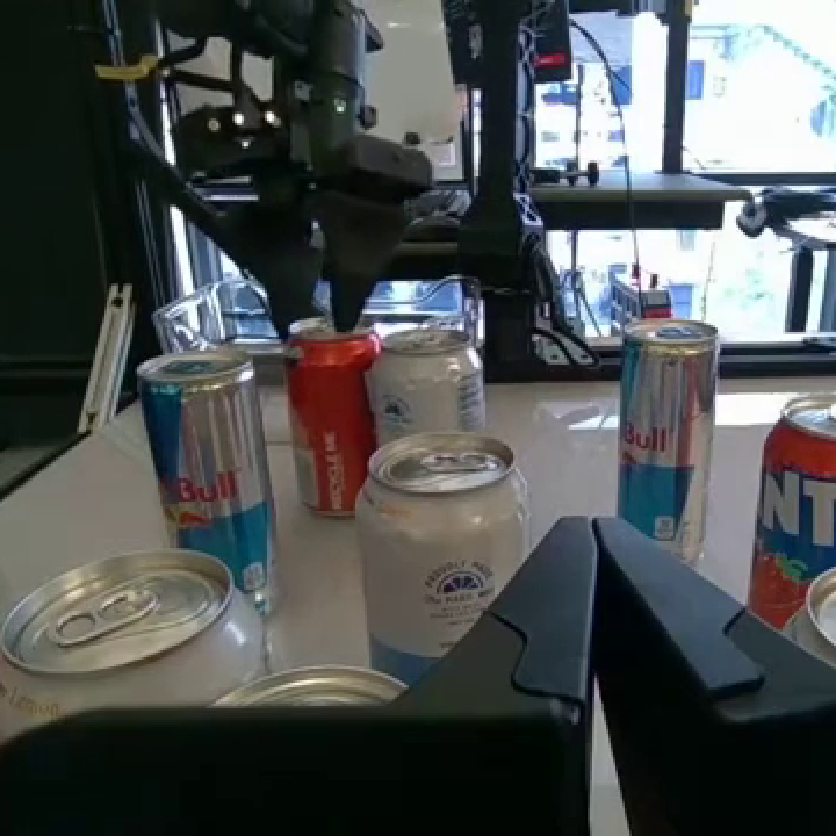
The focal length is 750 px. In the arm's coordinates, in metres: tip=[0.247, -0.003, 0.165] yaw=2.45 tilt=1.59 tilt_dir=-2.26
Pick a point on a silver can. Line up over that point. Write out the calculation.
Silver can: pixel (133, 635)
Going straight down, the gripper lands: below the image
Error right in the image ~ -0.107 m
Error up in the image ~ 0.059 m
Image right, in the arm's axes = (cos(yaw), sin(yaw)) = (cos(2.45), sin(2.45)) = (-0.770, 0.638)
Image up, in the arm's axes = (-sin(yaw), cos(yaw)) = (-0.638, -0.770)
Move = error right * image right + error up * image up = -0.107 * (-0.770, 0.638) + 0.059 * (-0.638, -0.770) = (0.045, -0.114) m
Goal = tip + move = (0.247, -0.003) + (0.045, -0.114) = (0.292, -0.117) m
Length of the move = sqrt(0.045**2 + (-0.114)**2) = 0.123 m
Lined up already (within 0.02 m)? 0.123 >= 0.02, so no
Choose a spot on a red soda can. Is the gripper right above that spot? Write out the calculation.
Red soda can: pixel (330, 358)
Going straight down, the gripper lands: below the image
Error right in the image ~ -0.128 m
Error up in the image ~ 0.338 m
Image right, in the arm's axes = (cos(yaw), sin(yaw)) = (cos(2.45), sin(2.45)) = (-0.770, 0.638)
Image up, in the arm's axes = (-sin(yaw), cos(yaw)) = (-0.638, -0.770)
Move = error right * image right + error up * image up = -0.128 * (-0.770, 0.638) + 0.338 * (-0.638, -0.770) = (-0.117, -0.342) m
Goal = tip + move = (0.247, -0.003) + (-0.117, -0.342) = (0.130, -0.345) m
Length of the move = sqrt((-0.117)**2 + (-0.342)**2) = 0.361 m
Lined up (within 0.02 m)? 0.361 >= 0.02, so no
